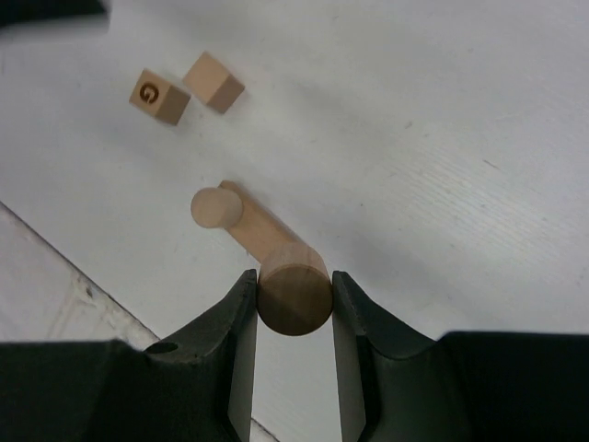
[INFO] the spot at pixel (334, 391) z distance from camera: 28.0 centimetres
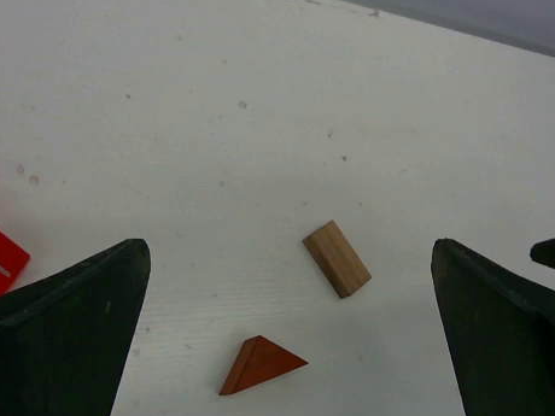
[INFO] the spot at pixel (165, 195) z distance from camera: 37.0 centimetres
